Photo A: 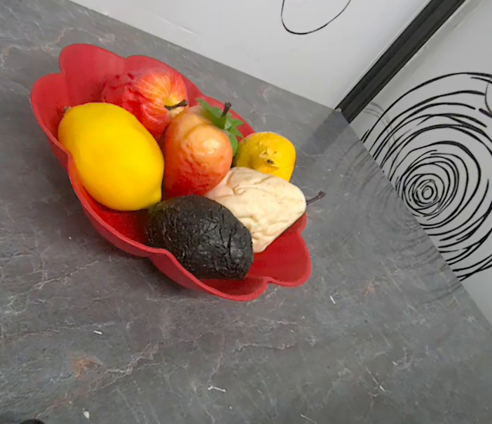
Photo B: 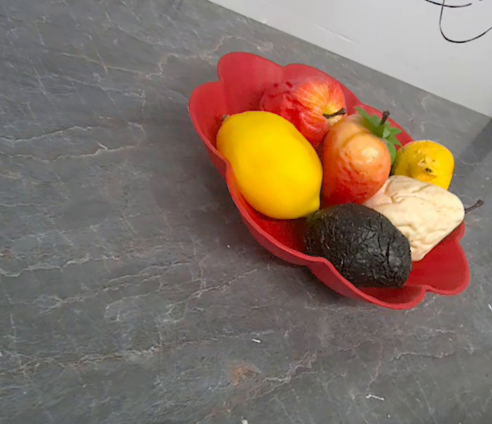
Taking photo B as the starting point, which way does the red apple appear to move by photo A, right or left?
left
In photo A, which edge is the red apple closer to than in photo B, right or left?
left
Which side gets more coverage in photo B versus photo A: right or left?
left
